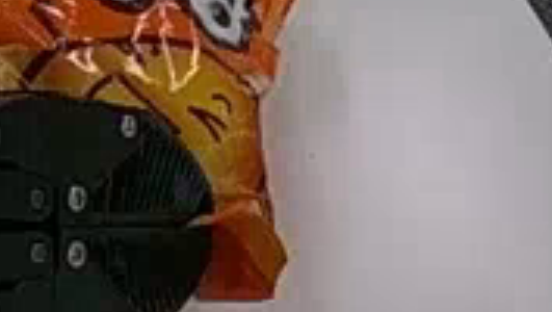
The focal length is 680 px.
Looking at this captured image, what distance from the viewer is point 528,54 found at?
0.406m

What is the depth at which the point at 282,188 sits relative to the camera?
30.1 cm

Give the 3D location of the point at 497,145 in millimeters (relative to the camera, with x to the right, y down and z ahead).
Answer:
(118, -7, 349)

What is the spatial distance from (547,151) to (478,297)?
0.370 feet

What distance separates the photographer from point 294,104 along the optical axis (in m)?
0.334

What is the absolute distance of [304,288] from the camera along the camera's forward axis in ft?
0.895

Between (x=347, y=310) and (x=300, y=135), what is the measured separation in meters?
0.089

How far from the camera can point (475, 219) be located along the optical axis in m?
0.314

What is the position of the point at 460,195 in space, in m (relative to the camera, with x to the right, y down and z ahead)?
(0.090, 0.019, 0.322)

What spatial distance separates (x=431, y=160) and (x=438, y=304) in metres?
0.080

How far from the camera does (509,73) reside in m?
0.389

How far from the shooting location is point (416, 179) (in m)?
0.321

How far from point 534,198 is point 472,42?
0.369ft

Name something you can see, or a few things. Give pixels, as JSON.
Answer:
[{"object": "orange bag", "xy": [204, 107]}]

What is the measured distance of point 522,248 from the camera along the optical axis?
30.9 cm
